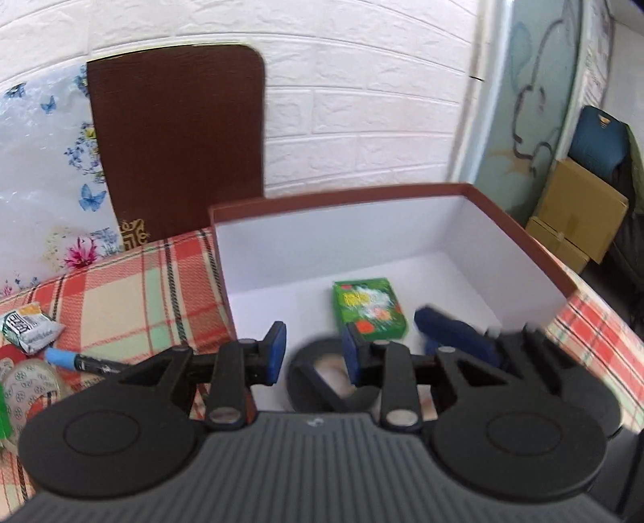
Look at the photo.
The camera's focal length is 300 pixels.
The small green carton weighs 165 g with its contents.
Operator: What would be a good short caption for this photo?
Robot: Gripper facing a box on plaid cloth
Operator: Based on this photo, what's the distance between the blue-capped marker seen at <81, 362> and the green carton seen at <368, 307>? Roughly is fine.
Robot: Roughly 26 cm
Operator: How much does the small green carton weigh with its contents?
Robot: The small green carton weighs 165 g with its contents.
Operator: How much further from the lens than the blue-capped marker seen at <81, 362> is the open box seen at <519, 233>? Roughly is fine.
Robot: Roughly 6 cm
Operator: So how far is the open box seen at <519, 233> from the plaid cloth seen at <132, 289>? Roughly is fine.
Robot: Roughly 39 cm
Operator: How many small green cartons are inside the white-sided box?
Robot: One
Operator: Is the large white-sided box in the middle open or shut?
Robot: Open
